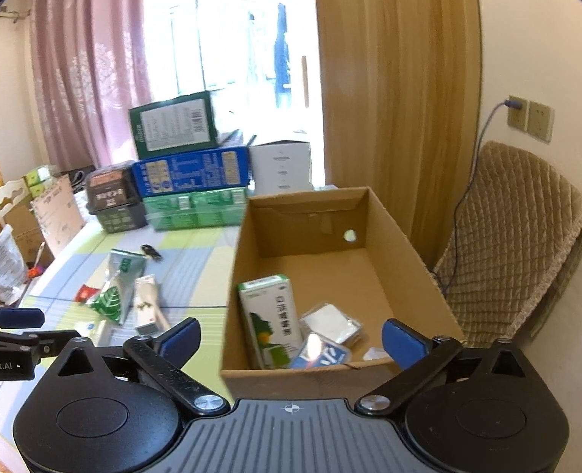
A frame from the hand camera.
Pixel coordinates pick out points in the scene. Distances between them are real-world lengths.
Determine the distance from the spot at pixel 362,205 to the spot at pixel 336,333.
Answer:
About 23.9 cm apart.
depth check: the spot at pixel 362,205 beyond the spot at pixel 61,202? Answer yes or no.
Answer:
no
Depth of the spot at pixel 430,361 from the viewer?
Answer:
Looks like 7.1 cm.
